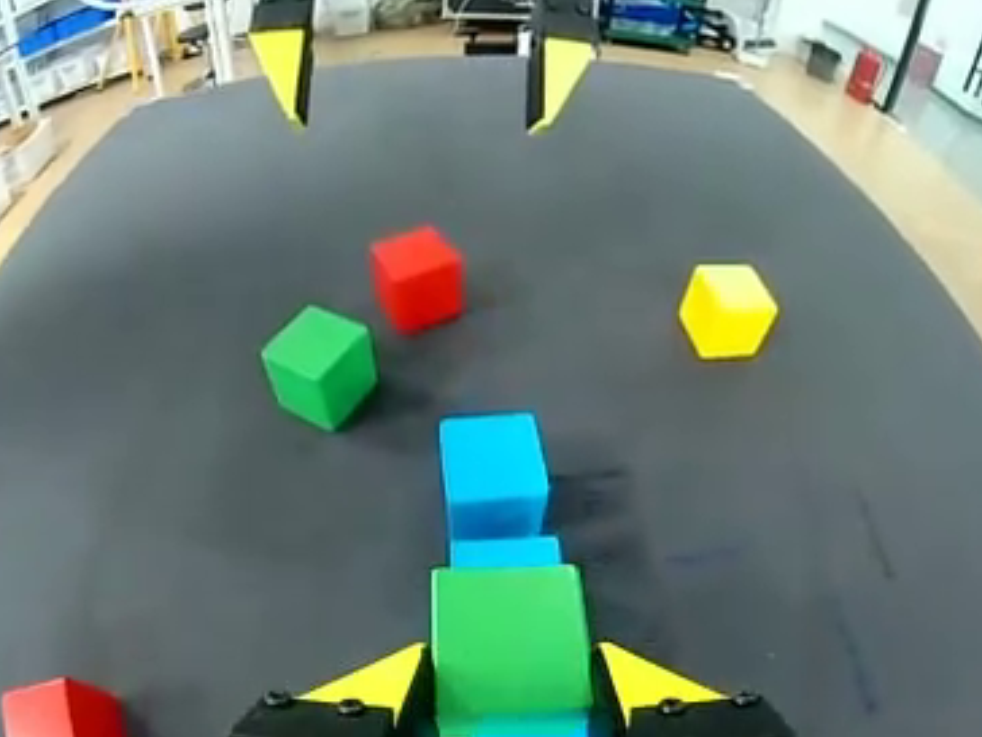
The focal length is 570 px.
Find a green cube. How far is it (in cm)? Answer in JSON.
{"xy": [319, 363], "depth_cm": 18.8}
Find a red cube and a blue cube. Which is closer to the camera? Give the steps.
Red cube: at (416, 268), depth ≈ 22.1 cm
Blue cube: at (495, 452), depth ≈ 17.2 cm
Comparison: 17.2 < 22.1
Closer to the camera: blue cube
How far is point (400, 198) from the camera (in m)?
0.303
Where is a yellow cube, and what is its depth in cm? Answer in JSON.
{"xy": [727, 314], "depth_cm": 22.8}
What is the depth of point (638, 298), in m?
0.266
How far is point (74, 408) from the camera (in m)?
0.201
